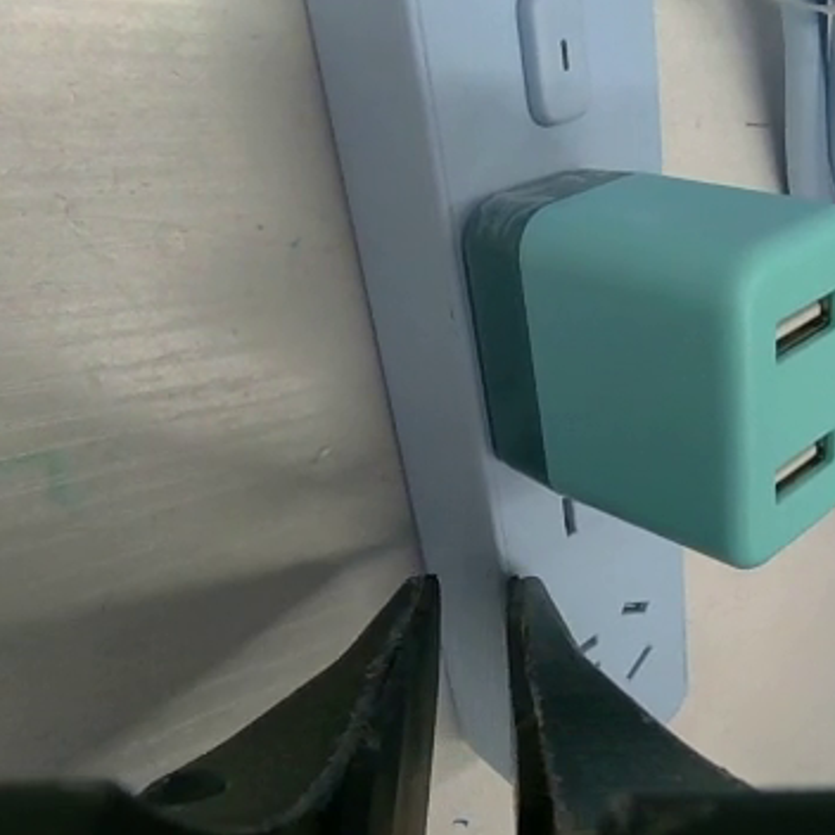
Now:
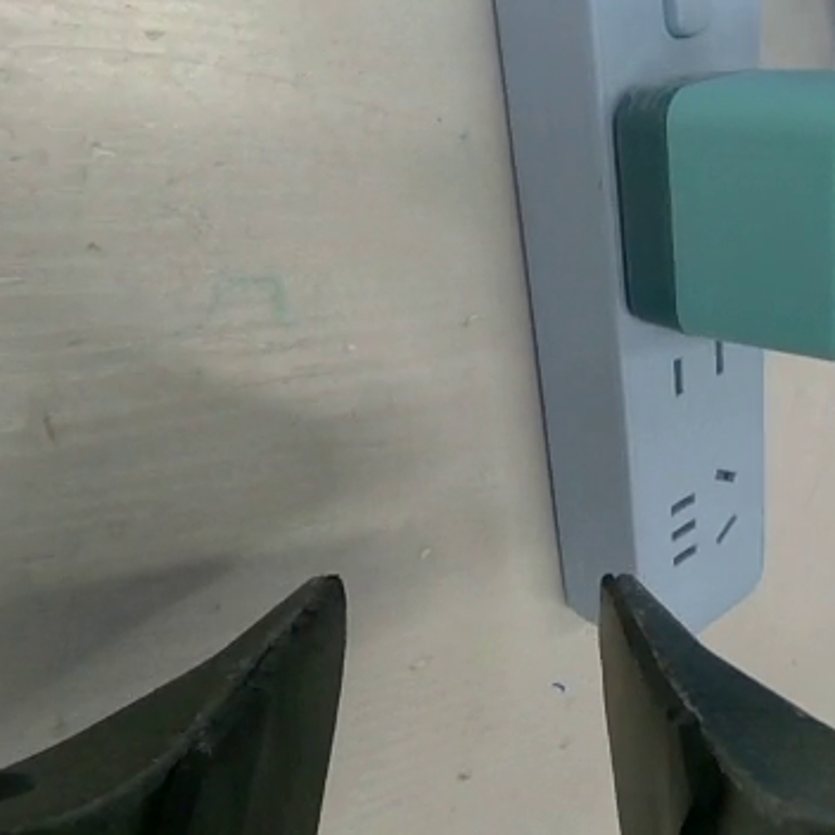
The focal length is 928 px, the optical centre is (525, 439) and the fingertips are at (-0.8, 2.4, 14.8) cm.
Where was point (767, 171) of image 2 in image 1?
[645, 335]
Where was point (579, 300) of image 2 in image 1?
[443, 434]
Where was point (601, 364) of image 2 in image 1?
[472, 510]
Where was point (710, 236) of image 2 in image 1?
[581, 398]
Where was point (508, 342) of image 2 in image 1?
[374, 468]
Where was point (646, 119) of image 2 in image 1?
[497, 249]
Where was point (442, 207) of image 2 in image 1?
[269, 332]
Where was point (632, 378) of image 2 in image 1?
[508, 527]
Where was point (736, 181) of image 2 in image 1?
[608, 340]
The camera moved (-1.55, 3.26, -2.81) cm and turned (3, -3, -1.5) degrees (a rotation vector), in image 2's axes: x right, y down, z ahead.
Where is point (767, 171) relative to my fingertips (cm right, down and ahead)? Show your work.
Same point in image 1: (645, 335)
Lens distortion: small
With the camera's turn undone = (645, 335) rotated by (-3, 3, 1.5) degrees = (696, 387)
Parallax in y = 387 − 171 = 216 px
Pixels from centre = 387 − 439 = -52 px
Depth = (focal length × move down − pixels from centre × move ahead) / parallax = (928 × 3.26 − (-52) × (-2.81)) / 216 = (3025.28 − 146.12) / 216 = 2879.16 / 216 = 13.3 cm
Right of the camera = (x − centre x) × depth / focal length = (767 − 525) × 13.3 / 928 = 3.5 cm
Down from the camera = (y − centre y) × depth / focal length = (171 − 439) × 13.3 / 928 = -3.8 cm
Offset = (right, down, depth) − fingertips = (3.5, -3.8, 13.3) − (-0.8, 2.4, 14.8) = (4.3, -6.2, -1.5) cm
If I closed now, would that point be between the fingertips? no
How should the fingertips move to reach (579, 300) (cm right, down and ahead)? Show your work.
Same point in image 1: (443, 434)
Lens distortion: small
With the camera's turn undone = (443, 434) rotated by (-3, 3, 1.5) degrees = (491, 481)
Parallax in y = 481 − 300 = 181 px
Pixels from centre = 481 − 439 = 42 px
Depth = (focal length × move down − pixels from centre × move ahead) / parallax = (928 × 3.26 − 42 × (-2.81)) / 181 = (3025.28 − (-118.02)) / 181 = 3143.3 / 181 = 17.4 cm
Right of the camera = (x − centre x) × depth / focal length = (579 − 525) × 17.4 / 928 = 1.0 cm
Down from the camera = (y − centre y) × depth / focal length = (300 − 439) × 17.4 / 928 = -2.6 cm
Offset = (right, down, depth) − fingertips = (1.0, -2.6, 17.4) − (-0.8, 2.4, 14.8) = (1.8, -5.0, 2.6) cm
If I closed now, would that point be between the fingertips? no
